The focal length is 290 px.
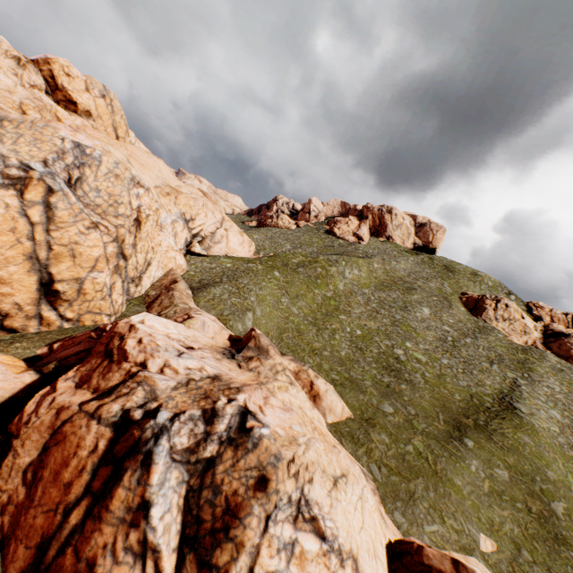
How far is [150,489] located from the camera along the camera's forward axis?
9.68m

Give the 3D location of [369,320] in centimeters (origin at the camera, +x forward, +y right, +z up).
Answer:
(4381, 1266, -527)

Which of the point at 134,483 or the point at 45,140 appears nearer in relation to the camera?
the point at 134,483

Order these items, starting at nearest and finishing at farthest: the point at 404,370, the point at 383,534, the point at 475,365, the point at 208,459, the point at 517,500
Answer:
the point at 208,459 → the point at 383,534 → the point at 517,500 → the point at 404,370 → the point at 475,365

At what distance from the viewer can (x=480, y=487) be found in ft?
64.3

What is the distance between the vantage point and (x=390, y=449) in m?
20.7

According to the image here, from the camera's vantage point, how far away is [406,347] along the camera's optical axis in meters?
38.8

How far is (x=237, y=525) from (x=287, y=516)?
66.0 inches

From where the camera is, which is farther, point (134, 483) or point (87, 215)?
point (87, 215)

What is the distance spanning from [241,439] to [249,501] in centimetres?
211

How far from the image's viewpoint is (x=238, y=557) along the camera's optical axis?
8.90 metres

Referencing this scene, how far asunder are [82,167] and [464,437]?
38.0m

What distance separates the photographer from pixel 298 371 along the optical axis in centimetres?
2420

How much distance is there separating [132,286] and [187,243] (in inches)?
464

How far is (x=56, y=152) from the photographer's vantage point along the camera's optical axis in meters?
20.7

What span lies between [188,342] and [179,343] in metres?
1.01

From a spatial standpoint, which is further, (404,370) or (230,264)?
(230,264)

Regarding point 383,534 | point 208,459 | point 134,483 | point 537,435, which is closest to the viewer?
point 134,483

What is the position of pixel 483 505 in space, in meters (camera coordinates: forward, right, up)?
(18.38, 12.66, -14.04)

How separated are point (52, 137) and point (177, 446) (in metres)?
23.6

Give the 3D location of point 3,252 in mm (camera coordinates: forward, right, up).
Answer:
(18953, -18746, 2280)

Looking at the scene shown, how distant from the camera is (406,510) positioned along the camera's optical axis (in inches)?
648

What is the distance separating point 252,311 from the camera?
3306 cm
